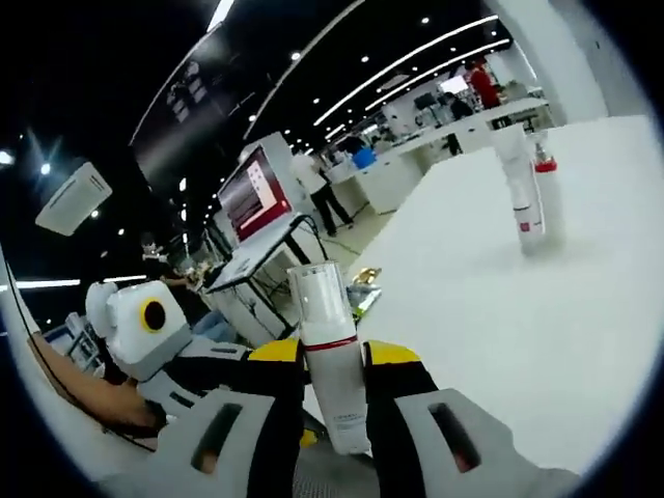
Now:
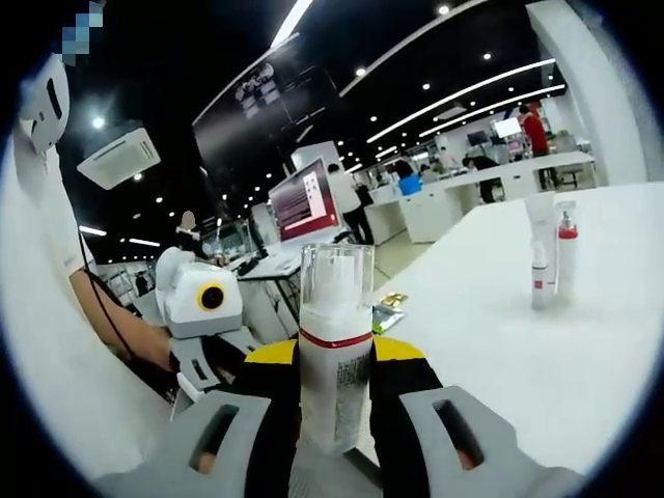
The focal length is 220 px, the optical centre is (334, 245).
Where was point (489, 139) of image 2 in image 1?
[436, 101]
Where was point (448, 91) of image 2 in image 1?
[388, 61]
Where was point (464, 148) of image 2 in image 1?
[413, 113]
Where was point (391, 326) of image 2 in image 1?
[371, 305]
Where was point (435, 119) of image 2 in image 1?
[378, 91]
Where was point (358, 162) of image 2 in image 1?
[308, 147]
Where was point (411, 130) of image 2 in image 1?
[356, 105]
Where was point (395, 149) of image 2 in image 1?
[344, 127]
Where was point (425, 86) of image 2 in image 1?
[364, 59]
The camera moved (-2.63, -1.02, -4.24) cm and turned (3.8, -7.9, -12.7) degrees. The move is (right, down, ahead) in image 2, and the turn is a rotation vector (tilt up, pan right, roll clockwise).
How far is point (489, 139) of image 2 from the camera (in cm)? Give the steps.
Match in image 1: (436, 101)
Lens distortion: too large to triangulate
Estimated depth ~ 404.1 cm
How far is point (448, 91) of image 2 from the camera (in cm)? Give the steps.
Match in image 1: (388, 61)
Lens distortion: too large to triangulate
Estimated depth ~ 362.4 cm
